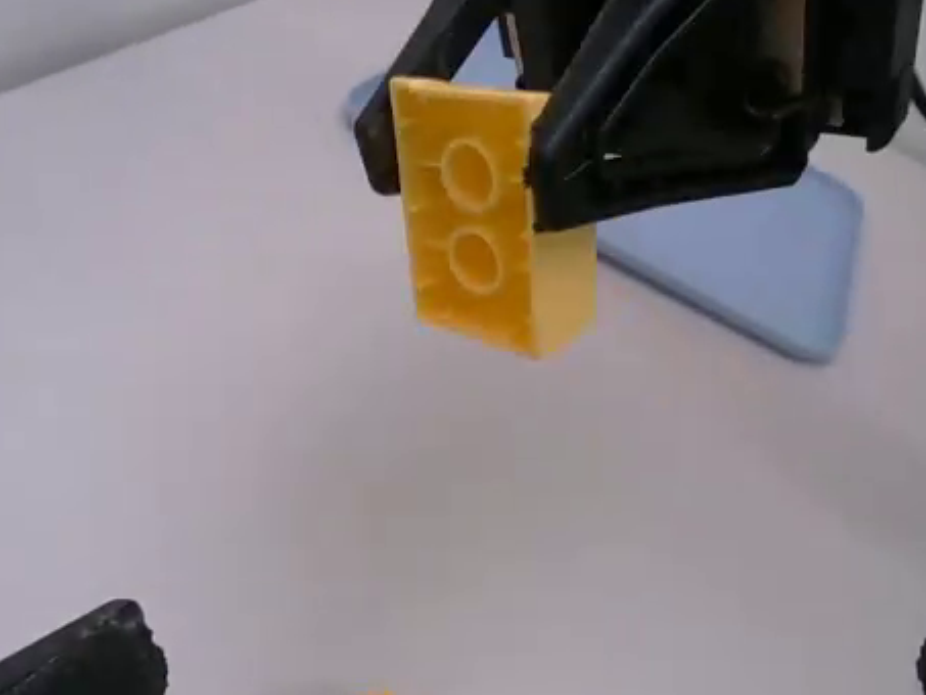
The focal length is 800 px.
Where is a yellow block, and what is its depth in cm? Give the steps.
Location: (475, 234)
Endpoints: (483, 89), (513, 349)
Apparent size = √((513 − 483)² + (349 − 89)²) = 262 px
True size ≈ 4.3 cm
Distance = focal length × true size / apparent size = 800 × 4.3 / 262 = 13.1 cm
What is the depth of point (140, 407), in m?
0.342
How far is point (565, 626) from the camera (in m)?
0.333
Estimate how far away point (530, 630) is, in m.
0.326
